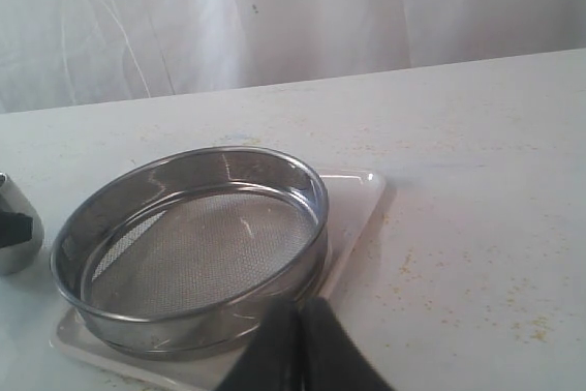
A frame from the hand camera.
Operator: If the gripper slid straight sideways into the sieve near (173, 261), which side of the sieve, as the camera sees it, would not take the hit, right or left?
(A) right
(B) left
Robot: B
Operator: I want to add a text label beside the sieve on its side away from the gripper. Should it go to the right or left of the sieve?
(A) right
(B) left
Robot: B
